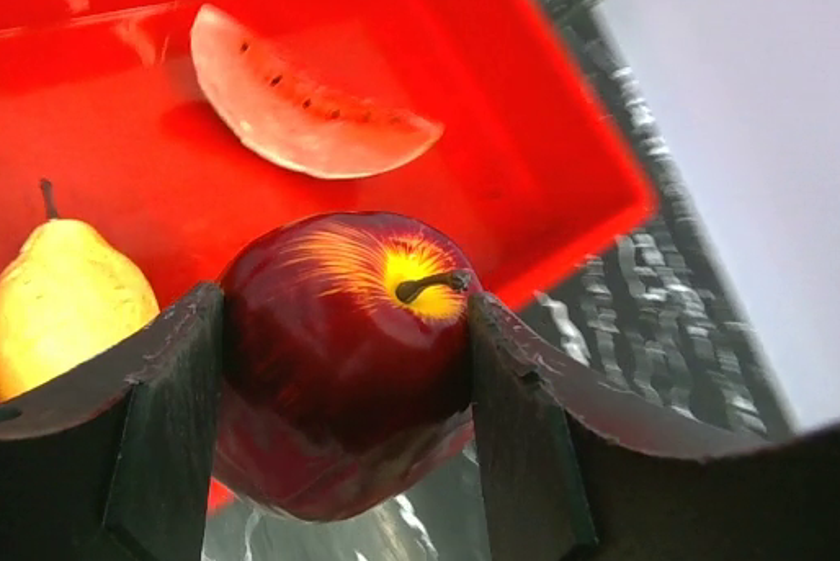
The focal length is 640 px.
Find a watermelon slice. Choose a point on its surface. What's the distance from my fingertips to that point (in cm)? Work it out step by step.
Where the fingertips would meet: at (352, 309), depth ≈ 14.9 cm
Watermelon slice: at (309, 125), depth ≈ 37.8 cm
Forward = object depth − fingertip depth = 37.8 − 14.9 = 22.9 cm
Right of the fingertips ≈ -2.8 cm
Down from the fingertips ≈ -7.9 cm
Straight-line distance = √(forward² + right² + down²) = √(22.9² + (-2.8)² + (-7.9)²) = 24.4 cm
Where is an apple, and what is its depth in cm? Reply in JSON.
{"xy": [342, 345], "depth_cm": 12.8}
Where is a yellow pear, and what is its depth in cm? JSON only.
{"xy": [58, 309], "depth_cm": 24.4}
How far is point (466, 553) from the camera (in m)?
0.375
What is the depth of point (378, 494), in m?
0.140
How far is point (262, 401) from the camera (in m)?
0.134
